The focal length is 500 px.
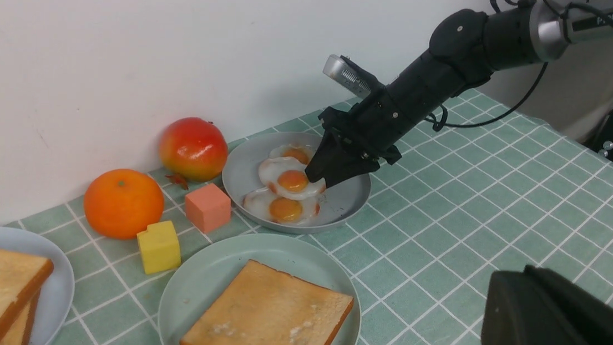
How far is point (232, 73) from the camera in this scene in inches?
24.60

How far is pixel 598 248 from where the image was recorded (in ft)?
2.008

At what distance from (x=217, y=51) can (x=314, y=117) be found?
220mm

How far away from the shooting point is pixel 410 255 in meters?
0.569

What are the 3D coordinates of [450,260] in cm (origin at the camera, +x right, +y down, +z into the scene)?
(16.5, 10.2, 56.9)

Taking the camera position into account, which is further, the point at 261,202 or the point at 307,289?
the point at 261,202

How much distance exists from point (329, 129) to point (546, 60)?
0.224 meters

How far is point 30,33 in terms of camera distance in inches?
17.66

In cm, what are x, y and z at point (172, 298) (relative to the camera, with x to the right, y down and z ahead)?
(-12.5, 11.8, 47.4)

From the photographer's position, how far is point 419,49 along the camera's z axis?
87.0cm

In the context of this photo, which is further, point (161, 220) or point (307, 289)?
point (161, 220)

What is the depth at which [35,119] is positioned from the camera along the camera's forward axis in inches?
19.44

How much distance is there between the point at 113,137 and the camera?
56.3 centimetres

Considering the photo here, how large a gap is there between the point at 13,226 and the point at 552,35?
562mm

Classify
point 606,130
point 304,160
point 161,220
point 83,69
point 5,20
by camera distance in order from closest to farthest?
point 5,20
point 83,69
point 161,220
point 304,160
point 606,130

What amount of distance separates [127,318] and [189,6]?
318mm

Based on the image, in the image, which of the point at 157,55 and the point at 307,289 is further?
the point at 157,55

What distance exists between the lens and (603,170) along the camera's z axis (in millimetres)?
757

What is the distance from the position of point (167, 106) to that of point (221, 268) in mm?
202

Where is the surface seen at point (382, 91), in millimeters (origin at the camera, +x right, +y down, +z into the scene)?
(83, -88, 542)

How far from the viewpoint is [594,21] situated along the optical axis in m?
0.424

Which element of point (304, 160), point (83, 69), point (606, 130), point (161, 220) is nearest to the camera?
point (83, 69)

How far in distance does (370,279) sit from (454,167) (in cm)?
27.0
